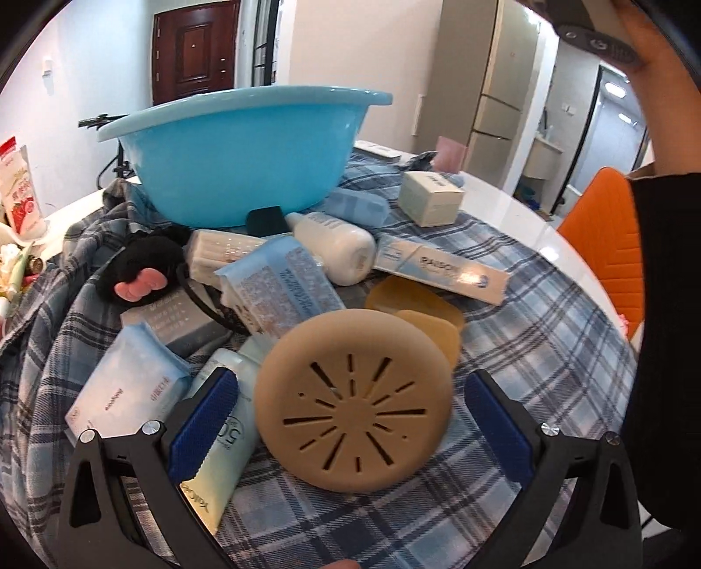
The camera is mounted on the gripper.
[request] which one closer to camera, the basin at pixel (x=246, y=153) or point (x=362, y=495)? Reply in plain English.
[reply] Between the basin at pixel (x=246, y=153) and point (x=362, y=495), the one closer to the camera is point (x=362, y=495).
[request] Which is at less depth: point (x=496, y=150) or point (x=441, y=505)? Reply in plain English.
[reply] Weighing point (x=496, y=150) against point (x=441, y=505) for camera distance, the nearer is point (x=441, y=505).
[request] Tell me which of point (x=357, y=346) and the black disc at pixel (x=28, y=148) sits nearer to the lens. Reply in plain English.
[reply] I don't see a black disc.
